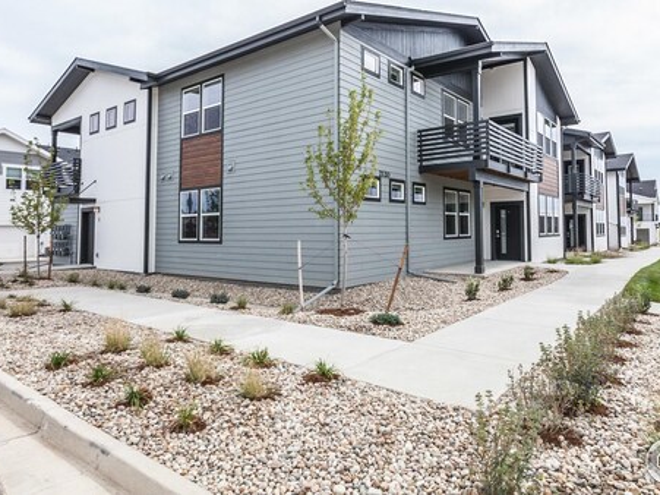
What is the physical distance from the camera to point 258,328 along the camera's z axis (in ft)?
23.6

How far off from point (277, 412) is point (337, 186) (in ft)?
18.8

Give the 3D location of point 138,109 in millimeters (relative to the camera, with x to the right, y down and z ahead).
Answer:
(-7511, -5468, 16560)

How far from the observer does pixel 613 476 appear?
2.59 meters

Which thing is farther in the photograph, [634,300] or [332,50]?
[332,50]

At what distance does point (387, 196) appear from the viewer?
1217 centimetres

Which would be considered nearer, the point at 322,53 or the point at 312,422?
the point at 312,422

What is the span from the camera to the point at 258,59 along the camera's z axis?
12.6 metres

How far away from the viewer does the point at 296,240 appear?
11.5 m

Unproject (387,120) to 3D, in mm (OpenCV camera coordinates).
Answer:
(1779, -3884, 12319)

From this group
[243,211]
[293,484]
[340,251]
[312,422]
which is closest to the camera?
[293,484]

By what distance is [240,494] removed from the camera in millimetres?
2596

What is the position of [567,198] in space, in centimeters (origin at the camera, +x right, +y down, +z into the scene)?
(1379, -285, 2260)

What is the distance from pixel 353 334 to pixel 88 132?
710 inches

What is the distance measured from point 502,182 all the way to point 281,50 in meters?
8.78

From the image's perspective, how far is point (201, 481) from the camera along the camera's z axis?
2.76m

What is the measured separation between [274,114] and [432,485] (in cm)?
1128

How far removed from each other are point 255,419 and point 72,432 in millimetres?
1511

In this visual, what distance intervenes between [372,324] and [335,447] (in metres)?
4.18

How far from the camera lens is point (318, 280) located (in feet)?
36.3

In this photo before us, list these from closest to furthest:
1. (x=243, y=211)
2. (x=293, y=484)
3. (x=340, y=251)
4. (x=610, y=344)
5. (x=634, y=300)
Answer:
(x=293, y=484) < (x=610, y=344) < (x=634, y=300) < (x=340, y=251) < (x=243, y=211)

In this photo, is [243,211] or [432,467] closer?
[432,467]

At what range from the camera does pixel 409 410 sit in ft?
12.0
